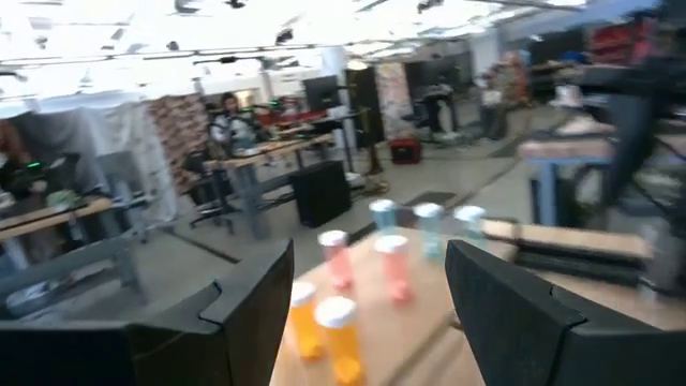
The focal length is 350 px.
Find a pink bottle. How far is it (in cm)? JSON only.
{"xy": [334, 237], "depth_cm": 37.8}
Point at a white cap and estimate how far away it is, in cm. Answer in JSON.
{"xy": [334, 312], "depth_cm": 24.2}
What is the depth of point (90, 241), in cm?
254.5
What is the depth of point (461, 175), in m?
4.108
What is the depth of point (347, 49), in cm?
537.8
